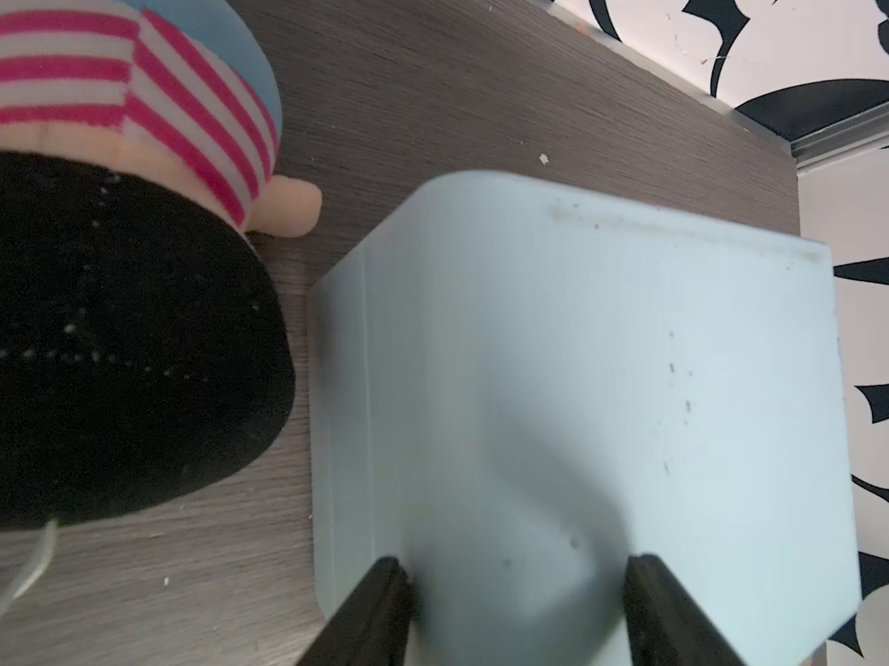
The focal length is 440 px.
Relative to where the gripper currently aims, the plush doll seen at <81, 364> lies 10cm to the left and 4cm up.
Along the tool axis, the plush doll seen at <81, 364> sits beyond the tool tip by 2cm.
